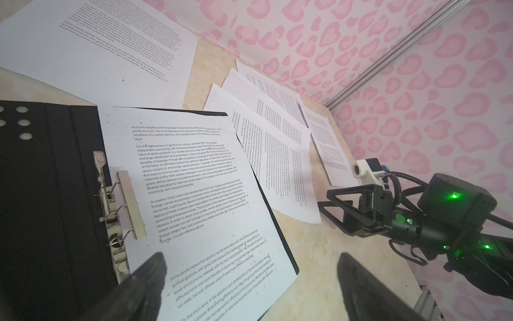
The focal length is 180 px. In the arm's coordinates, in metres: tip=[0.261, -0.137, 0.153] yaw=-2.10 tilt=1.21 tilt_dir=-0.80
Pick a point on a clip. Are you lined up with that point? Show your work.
Clip: pixel (122, 205)
Where the gripper would land if lowered straight down: (167, 286)
Error right in the image: about -0.065 m
Error up in the image: about 0.058 m
Image right, in the arm's axes = (cos(yaw), sin(yaw)) = (cos(-2.10), sin(-2.10)) = (-0.505, -0.863)
Image up, in the arm's axes = (-sin(yaw), cos(yaw)) = (0.863, -0.505)
Move = error right * image right + error up * image up = -0.065 * (-0.505, -0.863) + 0.058 * (0.863, -0.505) = (0.083, 0.027) m
Goal = tip + move = (0.261, -0.137) + (0.083, 0.027) = (0.344, -0.110) m
Distance to move = sqrt(0.083^2 + 0.027^2) = 0.087 m
Lined up (within 0.02 m)? 0.087 >= 0.02, so no
